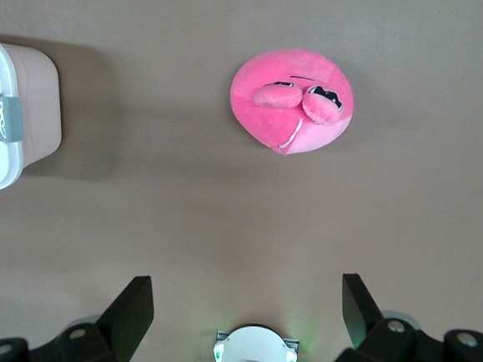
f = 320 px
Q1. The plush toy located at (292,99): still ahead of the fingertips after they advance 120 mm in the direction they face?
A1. yes

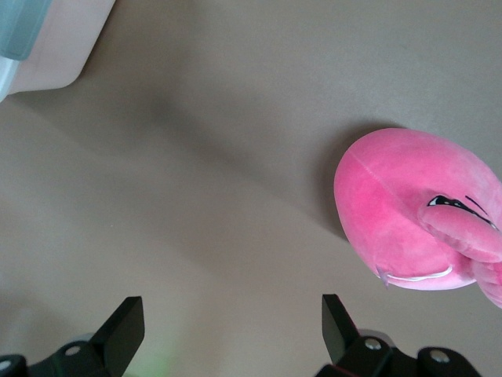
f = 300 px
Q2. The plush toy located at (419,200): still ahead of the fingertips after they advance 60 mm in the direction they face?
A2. yes

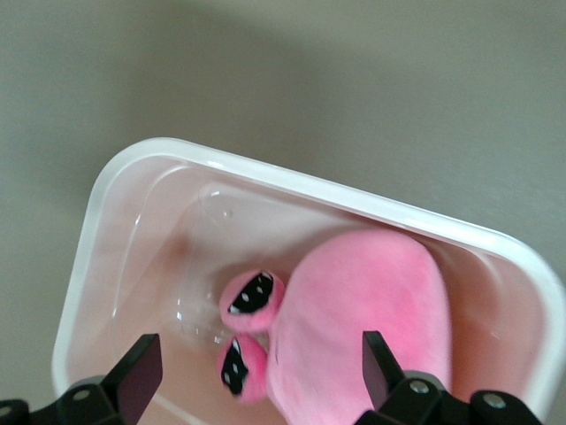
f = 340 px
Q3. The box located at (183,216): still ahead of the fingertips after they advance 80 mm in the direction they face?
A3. yes

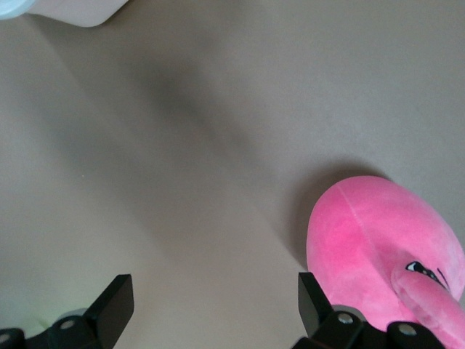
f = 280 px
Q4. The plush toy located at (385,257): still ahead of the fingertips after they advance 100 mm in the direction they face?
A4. no

